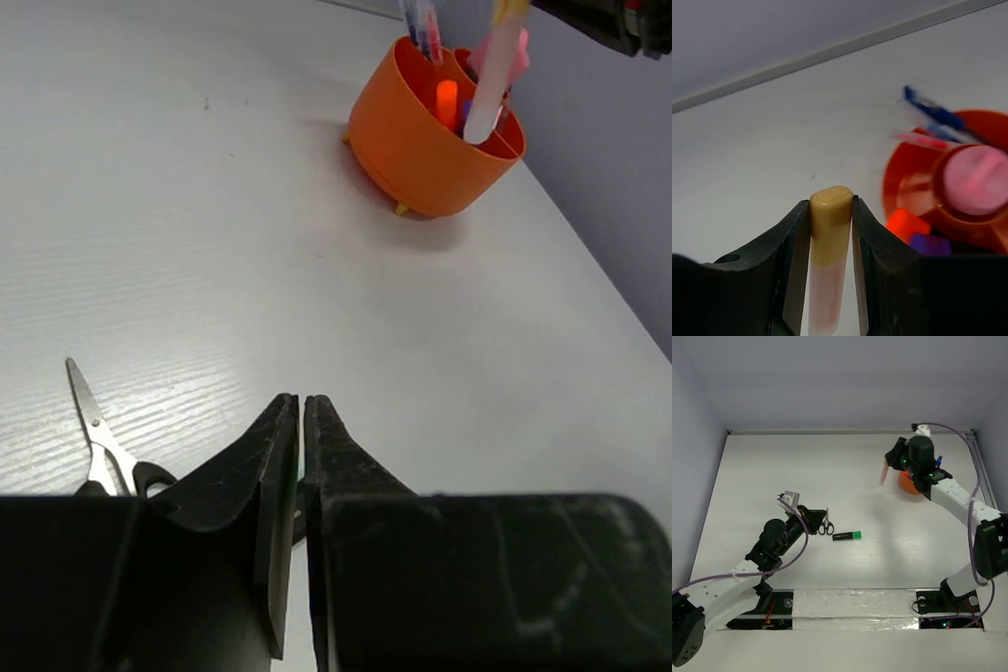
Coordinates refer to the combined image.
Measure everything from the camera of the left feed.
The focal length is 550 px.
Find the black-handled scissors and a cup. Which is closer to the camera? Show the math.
Black-handled scissors: pixel (96, 439), depth ≈ 26.5 cm
Cup: pixel (423, 142), depth ≈ 43.3 cm
Compare the depths: 26.5 < 43.3
Answer: black-handled scissors
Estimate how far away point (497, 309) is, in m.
0.510
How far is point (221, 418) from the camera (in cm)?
30.7
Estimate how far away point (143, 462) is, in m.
0.270
